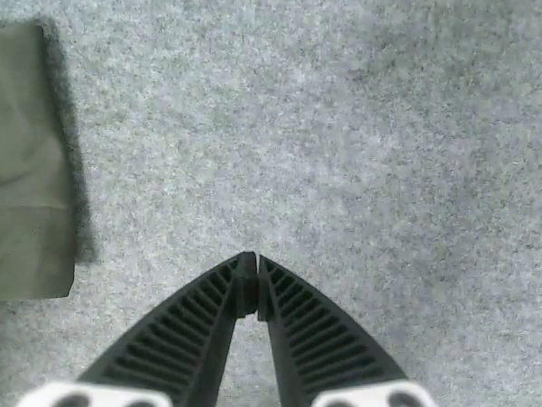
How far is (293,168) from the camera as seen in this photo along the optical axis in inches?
9.47

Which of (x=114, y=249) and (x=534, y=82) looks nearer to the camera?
(x=534, y=82)

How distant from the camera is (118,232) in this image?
10.04 inches

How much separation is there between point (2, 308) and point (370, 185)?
0.249 m

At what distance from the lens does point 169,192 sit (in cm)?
24.7

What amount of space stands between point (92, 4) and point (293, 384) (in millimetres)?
226

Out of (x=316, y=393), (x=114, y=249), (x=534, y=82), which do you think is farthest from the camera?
(x=114, y=249)

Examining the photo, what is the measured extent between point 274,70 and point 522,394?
10.55 inches

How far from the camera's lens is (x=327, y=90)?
0.750 ft

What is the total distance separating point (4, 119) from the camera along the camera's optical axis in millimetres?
239

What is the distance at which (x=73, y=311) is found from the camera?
0.269m

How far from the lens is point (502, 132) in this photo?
0.229 meters

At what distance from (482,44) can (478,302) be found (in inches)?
6.12

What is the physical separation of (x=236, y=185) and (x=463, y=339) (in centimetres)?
17.8

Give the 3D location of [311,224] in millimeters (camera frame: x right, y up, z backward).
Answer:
(25, -13, -248)

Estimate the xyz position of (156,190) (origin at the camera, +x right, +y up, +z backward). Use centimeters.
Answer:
(-6.9, 0.8, -24.7)

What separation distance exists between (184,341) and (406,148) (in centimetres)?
18.3

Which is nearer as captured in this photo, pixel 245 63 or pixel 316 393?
pixel 316 393

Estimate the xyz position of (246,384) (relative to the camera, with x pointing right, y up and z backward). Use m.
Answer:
(-0.016, -0.121, -0.274)

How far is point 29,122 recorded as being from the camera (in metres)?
0.239

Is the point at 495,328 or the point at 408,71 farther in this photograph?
the point at 495,328

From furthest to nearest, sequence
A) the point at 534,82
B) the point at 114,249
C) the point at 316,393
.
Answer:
the point at 114,249 > the point at 534,82 > the point at 316,393

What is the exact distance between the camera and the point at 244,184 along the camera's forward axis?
244mm
